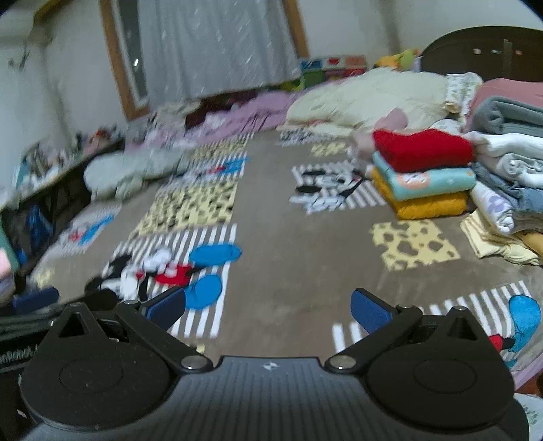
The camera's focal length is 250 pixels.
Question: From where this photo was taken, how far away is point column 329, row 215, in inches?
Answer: 20.9 inches

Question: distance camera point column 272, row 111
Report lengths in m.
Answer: 1.408 metres

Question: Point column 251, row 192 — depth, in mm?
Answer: 704 millimetres

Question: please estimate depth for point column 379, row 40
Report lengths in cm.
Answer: 141.9 centimetres

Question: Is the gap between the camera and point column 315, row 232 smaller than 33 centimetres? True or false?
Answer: false

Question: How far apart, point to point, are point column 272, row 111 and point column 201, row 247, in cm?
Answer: 117.1 centimetres

